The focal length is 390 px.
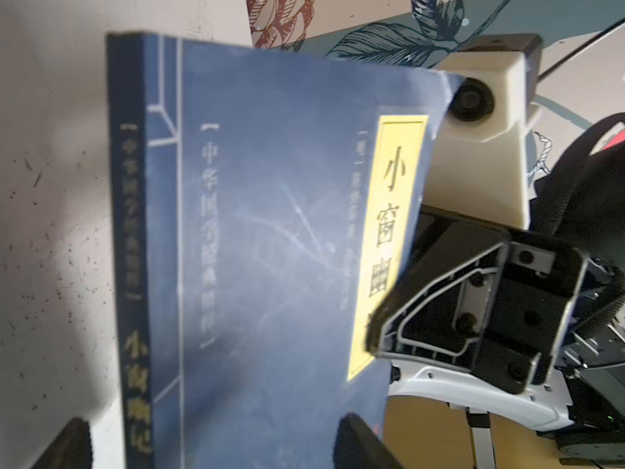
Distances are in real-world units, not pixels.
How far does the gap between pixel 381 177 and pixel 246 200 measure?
0.066 metres

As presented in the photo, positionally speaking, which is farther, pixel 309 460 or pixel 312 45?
pixel 312 45

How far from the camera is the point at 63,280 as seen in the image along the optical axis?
0.185 meters

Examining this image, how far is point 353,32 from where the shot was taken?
0.641 metres

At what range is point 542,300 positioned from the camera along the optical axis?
8.37 inches

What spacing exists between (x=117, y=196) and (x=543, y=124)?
2.322ft

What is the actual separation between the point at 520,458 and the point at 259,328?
0.880 meters

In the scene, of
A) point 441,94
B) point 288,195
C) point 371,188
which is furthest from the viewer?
point 441,94

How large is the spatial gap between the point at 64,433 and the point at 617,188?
0.931 ft

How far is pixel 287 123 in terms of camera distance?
9.2 centimetres

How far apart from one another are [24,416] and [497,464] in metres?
0.863

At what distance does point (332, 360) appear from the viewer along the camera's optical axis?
145 millimetres

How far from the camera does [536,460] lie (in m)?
0.829

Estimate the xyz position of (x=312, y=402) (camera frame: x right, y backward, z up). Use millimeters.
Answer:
(-2, -141, -53)

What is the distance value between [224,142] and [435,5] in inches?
25.35

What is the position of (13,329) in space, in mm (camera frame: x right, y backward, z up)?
(-134, -153, -41)

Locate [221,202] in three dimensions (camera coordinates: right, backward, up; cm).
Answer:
(-1.9, -8.0, 0.6)

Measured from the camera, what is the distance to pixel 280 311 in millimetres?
111

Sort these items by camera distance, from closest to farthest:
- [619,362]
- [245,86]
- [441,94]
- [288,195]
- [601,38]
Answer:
[245,86] → [288,195] → [441,94] → [619,362] → [601,38]

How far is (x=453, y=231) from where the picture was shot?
0.206m

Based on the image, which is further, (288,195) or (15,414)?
(15,414)

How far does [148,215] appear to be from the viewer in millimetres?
65
